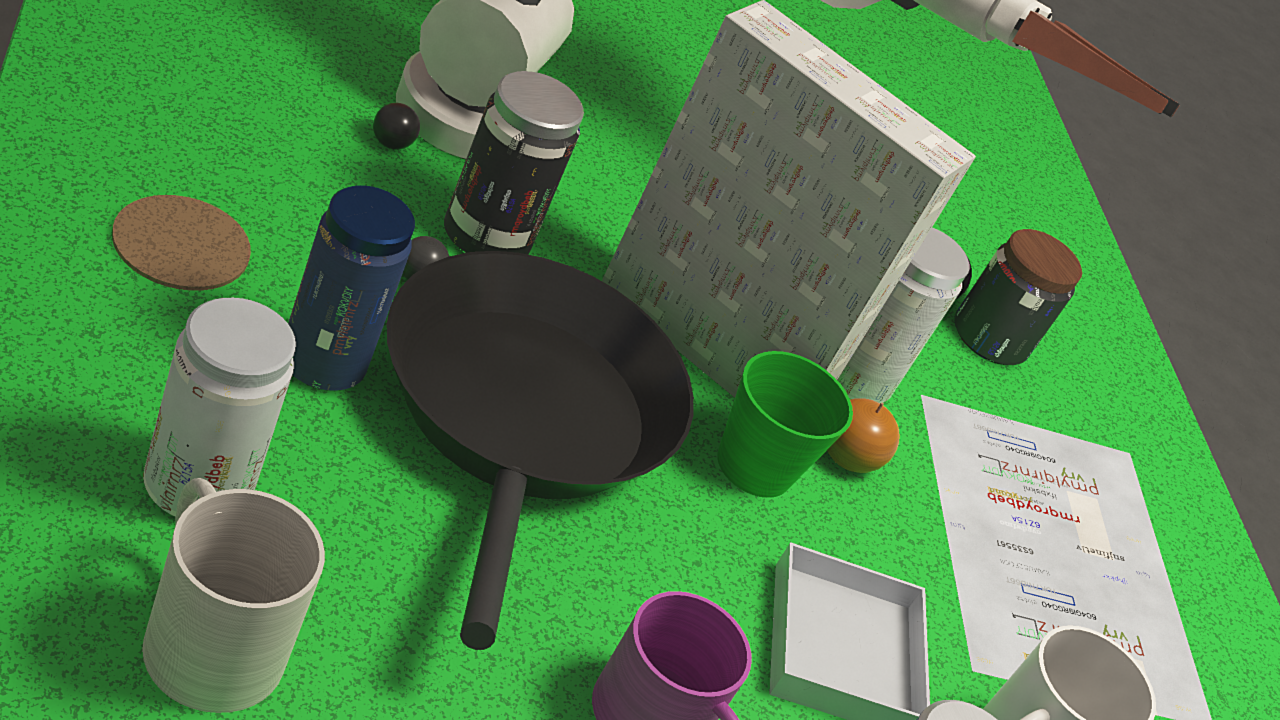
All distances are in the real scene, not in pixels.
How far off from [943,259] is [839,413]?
163 millimetres

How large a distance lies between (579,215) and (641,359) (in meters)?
0.199

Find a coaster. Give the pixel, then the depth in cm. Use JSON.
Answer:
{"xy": [181, 242], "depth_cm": 126.1}

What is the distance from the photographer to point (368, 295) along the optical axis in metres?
1.147

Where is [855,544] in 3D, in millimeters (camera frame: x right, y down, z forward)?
(166, 142, 1299)

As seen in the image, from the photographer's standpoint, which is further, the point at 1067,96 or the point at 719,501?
the point at 1067,96

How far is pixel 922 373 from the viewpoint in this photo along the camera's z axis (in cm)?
148.9

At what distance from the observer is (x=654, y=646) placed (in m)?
1.124

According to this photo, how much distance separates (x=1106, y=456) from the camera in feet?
4.922

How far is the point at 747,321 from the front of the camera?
1.333 meters

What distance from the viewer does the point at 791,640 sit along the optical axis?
1.198m

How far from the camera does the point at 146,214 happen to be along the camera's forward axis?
126.9 cm

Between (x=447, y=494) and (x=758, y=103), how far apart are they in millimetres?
368

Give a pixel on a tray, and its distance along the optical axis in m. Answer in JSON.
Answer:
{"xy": [848, 639], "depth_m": 1.220}

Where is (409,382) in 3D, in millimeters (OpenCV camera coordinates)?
(-170, 17, 1243)

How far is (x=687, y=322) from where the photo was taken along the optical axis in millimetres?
1370

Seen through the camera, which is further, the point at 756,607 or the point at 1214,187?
the point at 1214,187

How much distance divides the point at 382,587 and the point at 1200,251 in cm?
256.5

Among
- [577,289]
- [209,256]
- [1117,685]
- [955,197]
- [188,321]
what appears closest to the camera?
[188,321]
